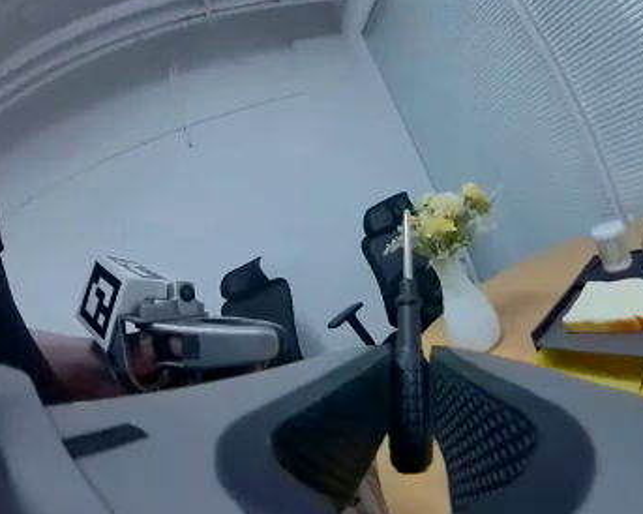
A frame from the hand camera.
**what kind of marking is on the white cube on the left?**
it has a black and white square marker pattern, like a fiducial tag.

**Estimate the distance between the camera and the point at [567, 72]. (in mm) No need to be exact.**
583 millimeters

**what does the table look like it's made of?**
it looks like light-coloured wood or a wood-look laminate.

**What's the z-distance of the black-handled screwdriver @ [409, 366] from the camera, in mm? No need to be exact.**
109 millimeters

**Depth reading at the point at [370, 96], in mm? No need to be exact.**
1938 millimeters

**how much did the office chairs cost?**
can't tell from the photo

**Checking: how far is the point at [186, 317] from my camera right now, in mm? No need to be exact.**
285 millimeters

